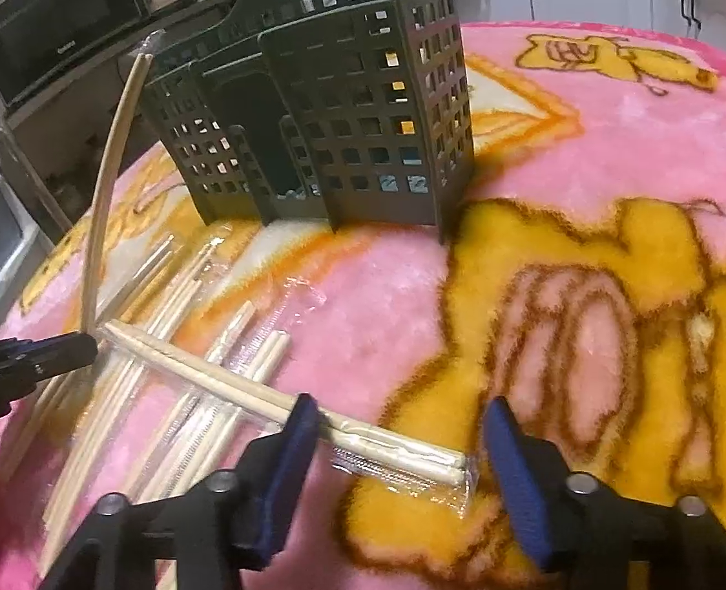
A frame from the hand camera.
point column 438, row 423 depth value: 12.2 cm.
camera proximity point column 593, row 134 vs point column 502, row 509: Point column 502, row 509.
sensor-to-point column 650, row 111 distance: 20.6 cm.
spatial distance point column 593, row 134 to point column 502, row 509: 21.8 cm.
